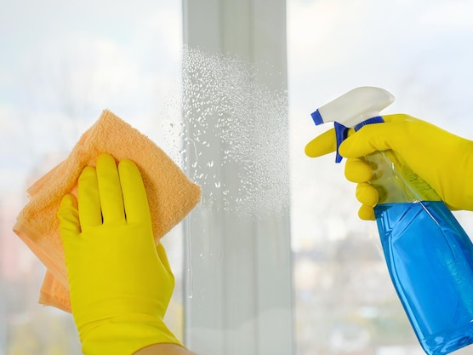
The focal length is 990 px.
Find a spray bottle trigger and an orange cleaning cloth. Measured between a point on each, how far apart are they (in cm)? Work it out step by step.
Spray bottle trigger: pixel (340, 137), depth ~ 113.0 cm
Orange cleaning cloth: pixel (65, 180), depth ~ 106.2 cm
Difference across the image ~ 30.6 cm
Depth difference = 113.0 - 106.2 = 6.8 cm
Distance = sqrt(difference across the image**2 + depth difference**2) = sqrt(30.6**2 + 6.8**2) = 31.3 cm
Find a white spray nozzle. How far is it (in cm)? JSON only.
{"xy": [352, 110], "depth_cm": 108.6}
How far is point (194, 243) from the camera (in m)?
1.307
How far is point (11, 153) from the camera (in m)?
1.224
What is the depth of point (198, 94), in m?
1.299
